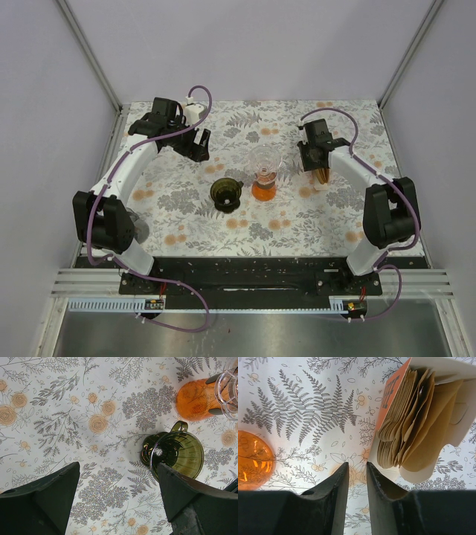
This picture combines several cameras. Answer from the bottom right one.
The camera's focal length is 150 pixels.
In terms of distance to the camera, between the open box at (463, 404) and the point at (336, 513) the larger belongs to the open box at (463, 404).
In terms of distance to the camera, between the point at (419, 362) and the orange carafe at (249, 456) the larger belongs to the orange carafe at (249, 456).
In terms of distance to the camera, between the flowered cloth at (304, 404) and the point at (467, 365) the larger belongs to the flowered cloth at (304, 404).
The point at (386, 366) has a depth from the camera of 19.8 centimeters.
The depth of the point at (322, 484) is 9.0 centimeters.
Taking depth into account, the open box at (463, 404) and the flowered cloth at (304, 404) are 18.1 centimeters apart.
